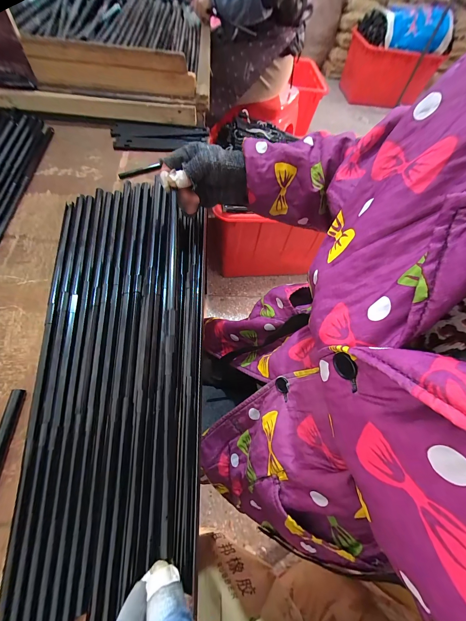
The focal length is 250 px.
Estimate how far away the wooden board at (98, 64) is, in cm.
51.7
